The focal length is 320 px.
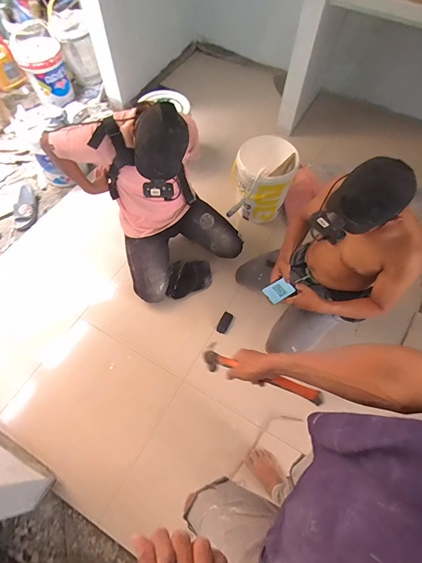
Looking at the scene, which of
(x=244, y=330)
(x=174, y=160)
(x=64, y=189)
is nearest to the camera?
(x=174, y=160)

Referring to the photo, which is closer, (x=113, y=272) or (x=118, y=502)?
(x=118, y=502)

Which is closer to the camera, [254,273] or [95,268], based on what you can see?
[254,273]

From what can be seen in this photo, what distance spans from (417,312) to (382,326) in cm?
16.7

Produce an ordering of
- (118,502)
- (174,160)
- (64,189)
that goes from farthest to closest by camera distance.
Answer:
(64,189)
(118,502)
(174,160)

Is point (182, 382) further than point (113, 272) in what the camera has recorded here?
No

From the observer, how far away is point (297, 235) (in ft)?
4.29

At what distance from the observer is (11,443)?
124.5 cm

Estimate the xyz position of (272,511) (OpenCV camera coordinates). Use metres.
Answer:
(0.129, 0.482, 0.665)

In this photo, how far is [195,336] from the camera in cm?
166.5

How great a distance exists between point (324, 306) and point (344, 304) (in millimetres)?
66

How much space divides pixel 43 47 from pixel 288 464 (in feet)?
9.19

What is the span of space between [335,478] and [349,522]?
8.6cm

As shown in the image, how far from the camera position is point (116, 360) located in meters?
1.49

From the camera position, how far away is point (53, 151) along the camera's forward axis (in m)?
1.16

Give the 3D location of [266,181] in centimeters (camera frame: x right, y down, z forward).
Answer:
(25.5, -46.1, 146.3)

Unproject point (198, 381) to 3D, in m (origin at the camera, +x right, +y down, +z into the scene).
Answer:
(-0.053, 0.436, 1.386)

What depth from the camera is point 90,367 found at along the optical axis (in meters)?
1.50

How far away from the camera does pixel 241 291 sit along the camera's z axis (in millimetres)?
1524

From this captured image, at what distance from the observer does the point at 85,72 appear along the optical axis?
2379mm

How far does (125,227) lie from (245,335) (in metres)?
0.75

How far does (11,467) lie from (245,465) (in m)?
0.83

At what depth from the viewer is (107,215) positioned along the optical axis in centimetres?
205.4
